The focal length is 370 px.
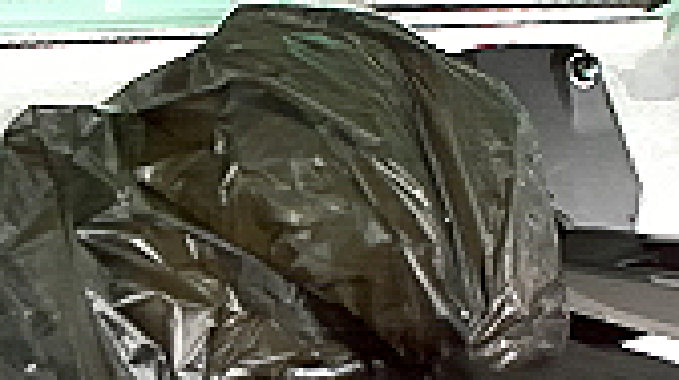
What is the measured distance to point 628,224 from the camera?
555mm

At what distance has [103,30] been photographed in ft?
2.234

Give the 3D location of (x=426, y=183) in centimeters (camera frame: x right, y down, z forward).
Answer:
(3.4, -0.2, 14.2)

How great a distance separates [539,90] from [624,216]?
231 millimetres

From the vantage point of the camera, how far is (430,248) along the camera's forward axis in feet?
0.446

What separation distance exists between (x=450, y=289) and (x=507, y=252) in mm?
24

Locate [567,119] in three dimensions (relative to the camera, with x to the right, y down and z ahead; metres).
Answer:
(0.346, -0.107, 0.554)

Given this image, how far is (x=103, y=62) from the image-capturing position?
0.684 meters

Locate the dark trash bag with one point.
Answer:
[333, 192]

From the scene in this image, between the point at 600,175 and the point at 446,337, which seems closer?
the point at 446,337

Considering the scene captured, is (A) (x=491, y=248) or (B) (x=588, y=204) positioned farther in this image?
(B) (x=588, y=204)

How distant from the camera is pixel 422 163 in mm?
136

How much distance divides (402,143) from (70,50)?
30.66 inches

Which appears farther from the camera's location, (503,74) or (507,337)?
(503,74)

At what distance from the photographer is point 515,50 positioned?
0.565m

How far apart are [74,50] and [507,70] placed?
752 millimetres

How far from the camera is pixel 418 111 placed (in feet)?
0.471

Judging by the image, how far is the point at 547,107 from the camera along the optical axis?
55.1 centimetres
